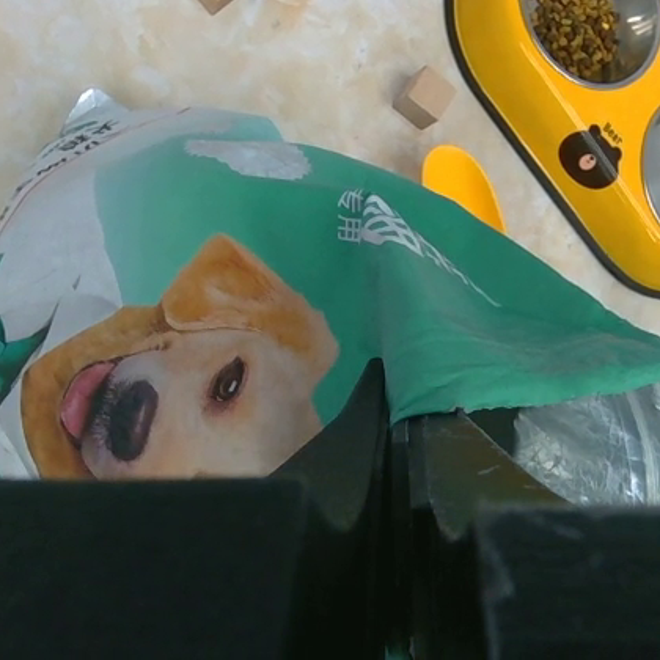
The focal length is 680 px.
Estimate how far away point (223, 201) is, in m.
0.205
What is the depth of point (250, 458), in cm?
17.8
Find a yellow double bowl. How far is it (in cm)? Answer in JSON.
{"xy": [635, 142], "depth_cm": 54.8}
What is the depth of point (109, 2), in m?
0.441
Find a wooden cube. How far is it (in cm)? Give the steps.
Location: (423, 101)
Edges: (409, 119), (440, 76)
Span in pixels = sqrt((440 - 409)^2 + (119 - 76)^2) = 53 px
Physical span: about 3.9 cm
Distance from the camera = focal length * physical span / span in pixels = 680 * 3.9 / 53 = 50.0 cm
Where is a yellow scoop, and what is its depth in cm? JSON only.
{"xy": [454, 179], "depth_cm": 50.7}
